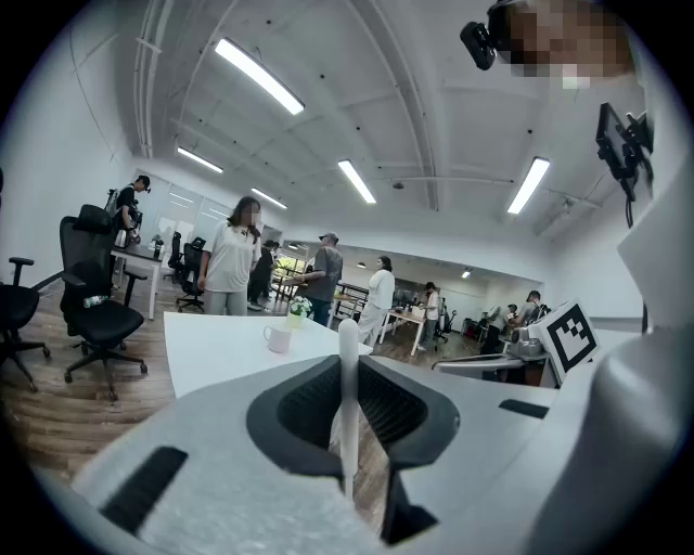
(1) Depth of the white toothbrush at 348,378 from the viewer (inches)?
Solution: 3.8 in
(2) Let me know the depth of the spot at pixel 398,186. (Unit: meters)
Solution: 2.410 m
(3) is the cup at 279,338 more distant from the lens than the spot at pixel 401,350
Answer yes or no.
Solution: No
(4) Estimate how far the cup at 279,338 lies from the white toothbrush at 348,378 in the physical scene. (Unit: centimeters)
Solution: 57.4 cm
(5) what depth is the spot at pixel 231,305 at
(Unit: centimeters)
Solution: 137.4 cm
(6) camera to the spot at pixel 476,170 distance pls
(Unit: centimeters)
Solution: 210.2 cm
